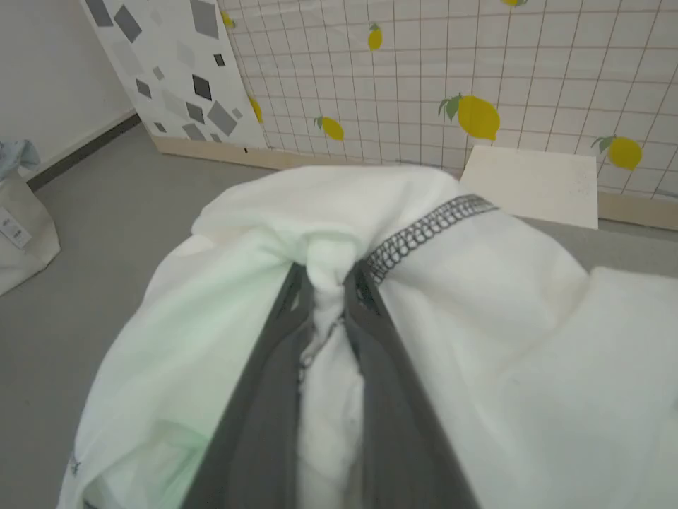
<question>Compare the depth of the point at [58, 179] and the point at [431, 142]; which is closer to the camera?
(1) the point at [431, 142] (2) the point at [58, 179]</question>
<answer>(1) the point at [431, 142]</answer>
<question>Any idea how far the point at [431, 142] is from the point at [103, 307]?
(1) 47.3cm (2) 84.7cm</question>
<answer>(2) 84.7cm</answer>
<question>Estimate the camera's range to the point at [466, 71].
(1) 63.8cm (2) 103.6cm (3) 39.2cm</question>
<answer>(1) 63.8cm</answer>
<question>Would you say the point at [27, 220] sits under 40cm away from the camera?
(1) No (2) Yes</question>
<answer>(1) No</answer>
